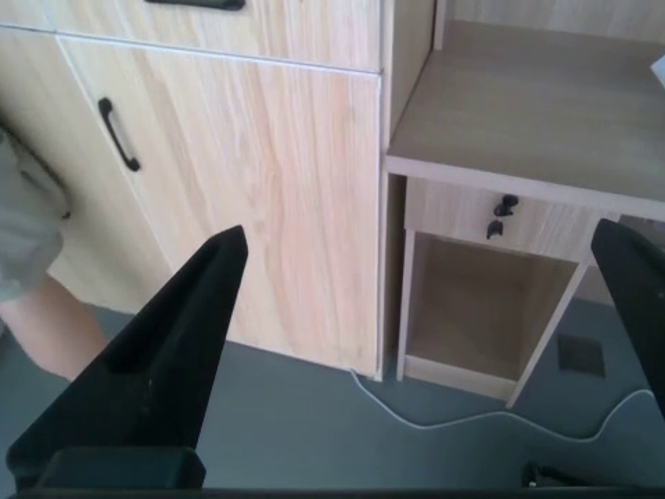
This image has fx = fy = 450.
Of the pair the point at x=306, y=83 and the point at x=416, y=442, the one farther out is the point at x=416, y=442.
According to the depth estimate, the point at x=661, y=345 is 94 millimeters from the camera.
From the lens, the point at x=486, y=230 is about 587 millimeters away.
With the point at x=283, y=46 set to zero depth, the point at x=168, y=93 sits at 93 millimeters.
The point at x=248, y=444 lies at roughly 942 millimeters from the camera.
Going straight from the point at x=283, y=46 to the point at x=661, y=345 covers 487 millimeters.
